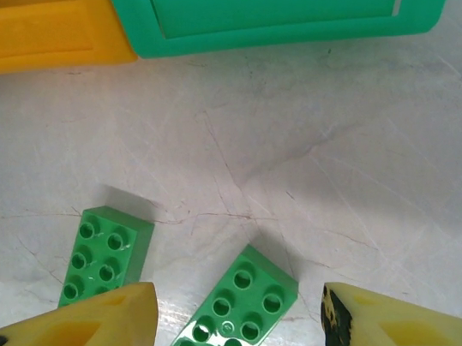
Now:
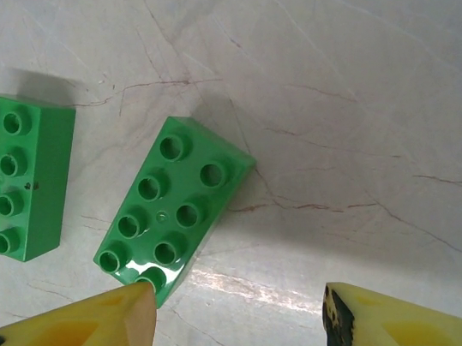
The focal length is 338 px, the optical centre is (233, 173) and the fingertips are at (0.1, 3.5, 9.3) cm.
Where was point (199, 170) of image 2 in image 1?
[260, 295]
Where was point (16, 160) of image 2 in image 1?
[113, 270]
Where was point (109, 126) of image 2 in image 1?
[181, 241]
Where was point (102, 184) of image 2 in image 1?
[170, 285]
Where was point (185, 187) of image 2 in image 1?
[248, 307]
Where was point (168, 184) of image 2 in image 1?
[235, 303]
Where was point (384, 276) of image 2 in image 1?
out of view
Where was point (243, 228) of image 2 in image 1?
[284, 333]
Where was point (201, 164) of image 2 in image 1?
[261, 291]
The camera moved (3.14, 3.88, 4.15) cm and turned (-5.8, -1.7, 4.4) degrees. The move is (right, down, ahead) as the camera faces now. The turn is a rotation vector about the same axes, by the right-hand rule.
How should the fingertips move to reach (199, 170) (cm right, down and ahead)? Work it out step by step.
Match in image 1: (260, 295)
Lens distortion: small
Without the rotation = (260, 295) rotated by (5.8, 1.7, -4.4) degrees = (277, 255)
Shift in y = 255 − 170 = 85 px
Pixels from centre = 255 − 173 = 82 px
Depth = (focal length × move down − pixels from centre × move ahead) ÷ shift = (338 × 3.88 − 82 × 4.15) ÷ 85 = (1311.44 − 340.3) ÷ 85 = 971.14 ÷ 85 = 11.4 cm
Right of the camera = (x − centre x) × depth ÷ focal length = (199 − 233) × 11.4 ÷ 338 = -1.1 cm
Down from the camera = (y − centre y) × depth ÷ focal length = (170 − 173) × 11.4 ÷ 338 = -0.1 cm
Offset = (right, down, depth) − fingertips = (-1.1, -0.1, 11.4) − (0.1, 3.5, 9.3) = (-1.2, -3.6, 2.1) cm
Between the fingers? no
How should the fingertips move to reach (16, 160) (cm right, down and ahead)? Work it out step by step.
Match in image 1: (113, 270)
Lens distortion: small
Without the rotation = (113, 270) rotated by (5.8, 1.7, -4.4) degrees = (133, 241)
Shift in x = 133 − 16 = 117 px
Pixels from centre = 133 − 233 = -100 px
Depth = (focal length × move right − pixels from centre × move ahead) ÷ shift = (338 × 3.14 − (-100) × 4.15) ÷ 117 = (1061.32 − (-415)) ÷ 117 = 1476.32 ÷ 117 = 12.6 cm
Right of the camera = (x − centre x) × depth ÷ focal length = (16 − 233) × 12.6 ÷ 338 = -8.1 cm
Down from the camera = (y − centre y) × depth ÷ focal length = (160 − 173) × 12.6 ÷ 338 = -0.5 cm
Offset = (right, down, depth) − fingertips = (-8.1, -0.5, 12.6) − (0.1, 3.5, 9.3) = (-8.2, -4.0, 3.3) cm
Between the fingers? no
